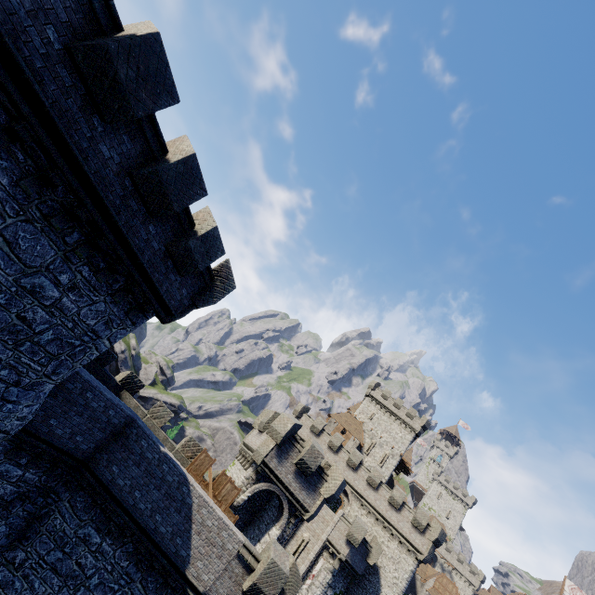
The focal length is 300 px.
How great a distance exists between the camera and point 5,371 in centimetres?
848

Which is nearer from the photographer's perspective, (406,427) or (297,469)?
(297,469)

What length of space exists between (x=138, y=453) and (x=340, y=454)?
29.7 metres

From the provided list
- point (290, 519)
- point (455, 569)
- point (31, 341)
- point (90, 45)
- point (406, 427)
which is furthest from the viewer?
point (455, 569)

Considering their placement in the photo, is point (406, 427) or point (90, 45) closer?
point (90, 45)

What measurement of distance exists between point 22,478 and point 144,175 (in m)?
14.1

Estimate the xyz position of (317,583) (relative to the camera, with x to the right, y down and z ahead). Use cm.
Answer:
(188, 2695, 2805)

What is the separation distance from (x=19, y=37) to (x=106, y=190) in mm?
2970

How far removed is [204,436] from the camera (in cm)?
7662

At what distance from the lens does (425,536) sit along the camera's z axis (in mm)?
32688

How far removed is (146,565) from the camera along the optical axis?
13.8 m

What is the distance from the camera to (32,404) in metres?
9.51

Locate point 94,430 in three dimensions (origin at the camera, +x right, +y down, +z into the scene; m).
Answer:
(-9.26, 6.08, 13.55)

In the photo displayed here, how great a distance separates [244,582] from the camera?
14531 mm

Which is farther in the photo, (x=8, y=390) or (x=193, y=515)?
(x=193, y=515)

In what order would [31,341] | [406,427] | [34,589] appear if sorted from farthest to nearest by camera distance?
1. [406,427]
2. [34,589]
3. [31,341]

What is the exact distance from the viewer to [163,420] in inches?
746

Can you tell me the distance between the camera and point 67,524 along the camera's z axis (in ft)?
43.7

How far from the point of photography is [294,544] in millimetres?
29828

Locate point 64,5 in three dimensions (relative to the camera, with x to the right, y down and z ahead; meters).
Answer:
(-4.29, -5.39, 5.48)

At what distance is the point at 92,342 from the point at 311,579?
3189 centimetres

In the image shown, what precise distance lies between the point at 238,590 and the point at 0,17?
21.2m

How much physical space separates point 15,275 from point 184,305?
511 cm
